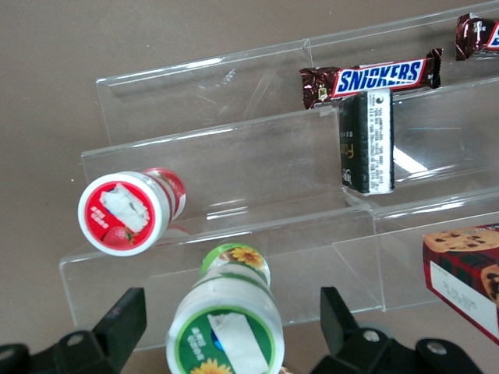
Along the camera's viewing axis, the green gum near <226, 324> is 13cm out.
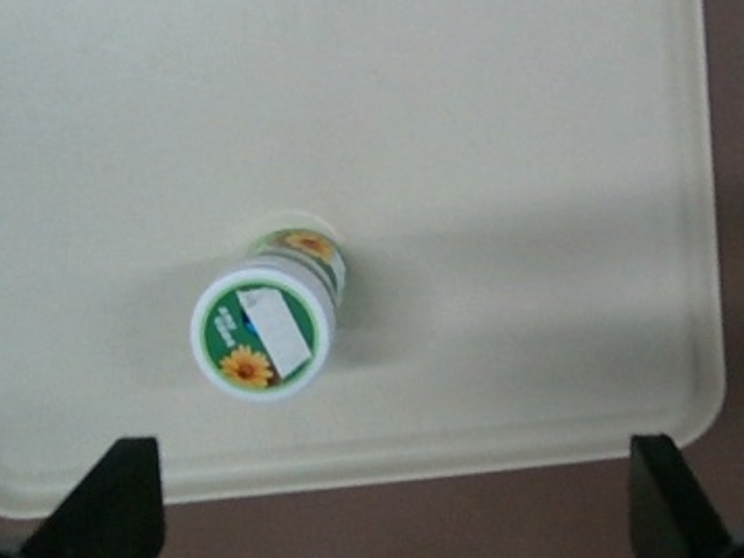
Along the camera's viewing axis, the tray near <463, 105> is 38cm out.
